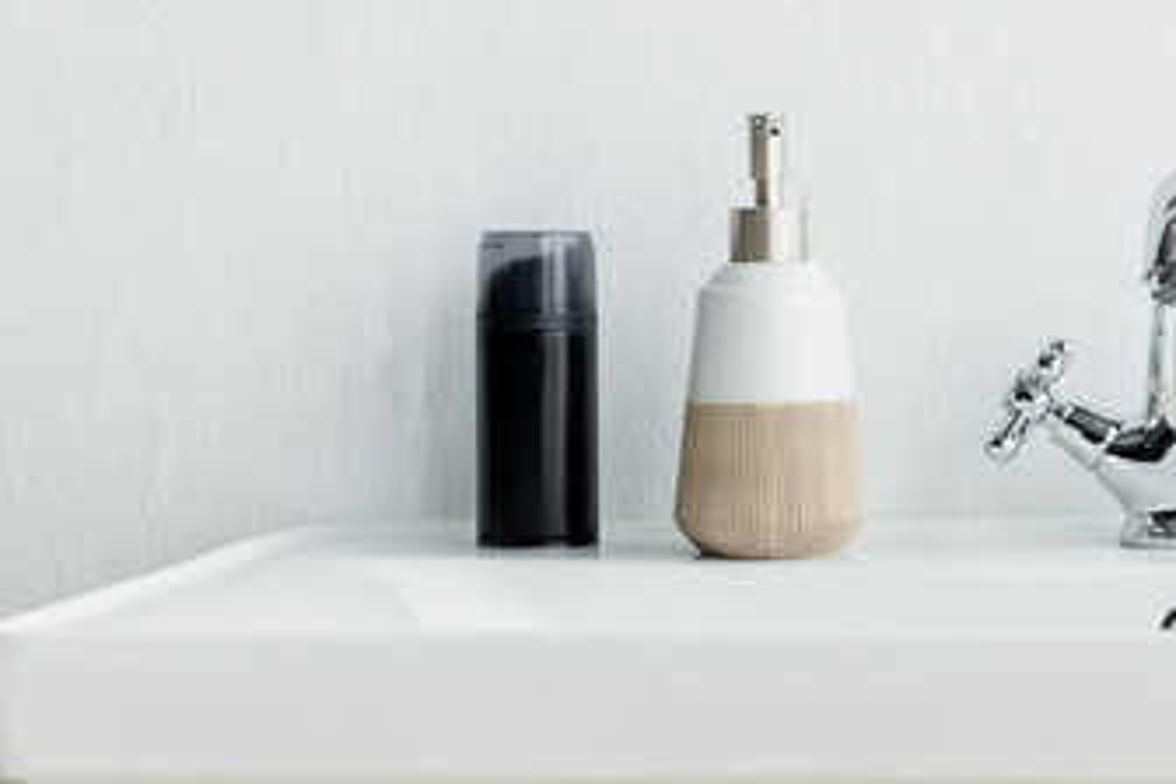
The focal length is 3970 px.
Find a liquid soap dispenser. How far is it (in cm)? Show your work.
Location: (771, 390)
Opposite edges: (768, 117), (771, 558)
Size in the image = √((771 - 768)² + (558 - 117)²) = 441 px
True size ≈ 18.5 cm
Distance from the camera = focal length · true size / size in the image = 3970 · 18.5 / 441 = 166.5 cm
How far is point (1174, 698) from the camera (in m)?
1.399
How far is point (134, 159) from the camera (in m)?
1.770
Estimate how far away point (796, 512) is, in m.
1.658
